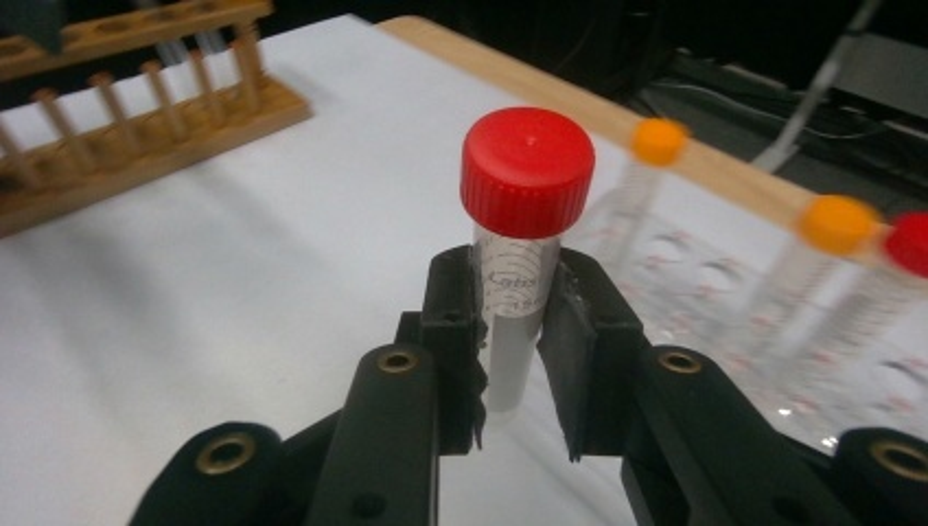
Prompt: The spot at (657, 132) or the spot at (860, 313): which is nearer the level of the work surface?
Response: spot at (860, 313)

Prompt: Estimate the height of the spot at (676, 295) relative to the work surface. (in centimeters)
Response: 6.9

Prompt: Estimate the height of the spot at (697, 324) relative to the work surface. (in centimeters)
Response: 6.9

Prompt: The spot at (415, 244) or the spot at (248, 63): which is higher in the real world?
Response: spot at (248, 63)

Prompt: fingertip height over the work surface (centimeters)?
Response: 13.4

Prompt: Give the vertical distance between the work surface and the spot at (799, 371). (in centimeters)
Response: 7.0

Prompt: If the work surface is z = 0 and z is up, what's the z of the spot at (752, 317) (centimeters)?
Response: 7.0

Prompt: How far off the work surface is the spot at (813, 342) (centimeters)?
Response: 7.1

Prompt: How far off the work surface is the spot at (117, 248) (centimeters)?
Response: 0.0

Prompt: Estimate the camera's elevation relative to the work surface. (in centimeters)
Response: 22.0

